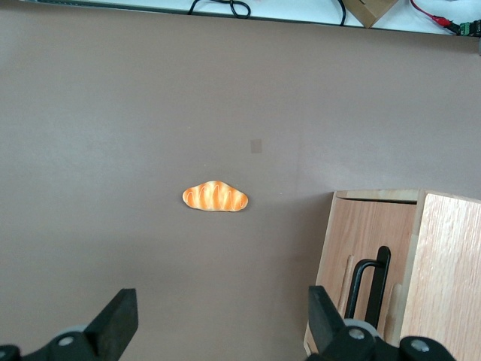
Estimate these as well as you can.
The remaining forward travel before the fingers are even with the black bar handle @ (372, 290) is 19 cm.
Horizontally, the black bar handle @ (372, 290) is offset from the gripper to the right.
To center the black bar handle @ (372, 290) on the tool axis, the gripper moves 18 cm to the right and 12 cm down.
